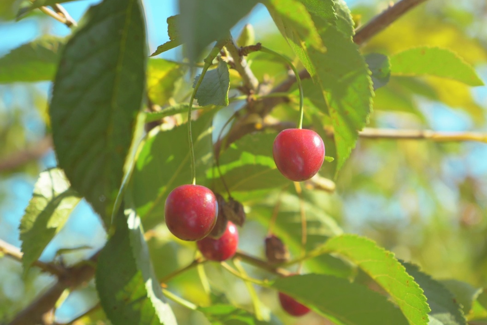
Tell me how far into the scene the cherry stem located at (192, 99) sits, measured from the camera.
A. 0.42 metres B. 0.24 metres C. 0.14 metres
B. 0.24 metres
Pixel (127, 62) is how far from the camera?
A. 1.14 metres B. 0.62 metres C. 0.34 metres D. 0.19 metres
D. 0.19 metres
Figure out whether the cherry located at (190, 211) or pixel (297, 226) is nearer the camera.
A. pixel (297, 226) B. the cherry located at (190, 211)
B. the cherry located at (190, 211)
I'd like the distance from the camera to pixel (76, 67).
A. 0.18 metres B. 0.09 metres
A. 0.18 metres
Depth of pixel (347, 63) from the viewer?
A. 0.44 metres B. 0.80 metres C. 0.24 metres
C. 0.24 metres
